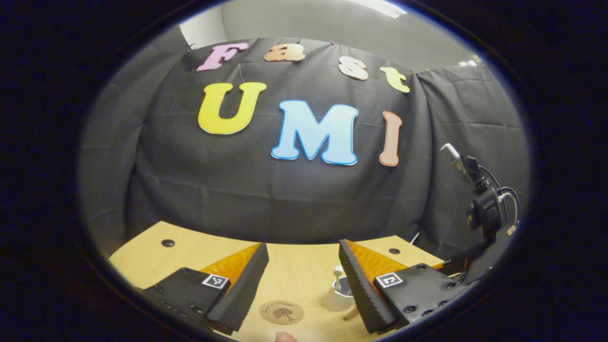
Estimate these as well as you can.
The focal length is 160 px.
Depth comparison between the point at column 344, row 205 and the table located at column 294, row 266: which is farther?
the point at column 344, row 205

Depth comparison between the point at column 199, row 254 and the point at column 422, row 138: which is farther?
the point at column 422, row 138

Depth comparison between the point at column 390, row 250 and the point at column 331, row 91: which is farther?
the point at column 331, row 91

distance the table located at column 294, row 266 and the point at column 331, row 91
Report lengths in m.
~0.925 m

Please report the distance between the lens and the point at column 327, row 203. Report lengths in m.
~0.685 m

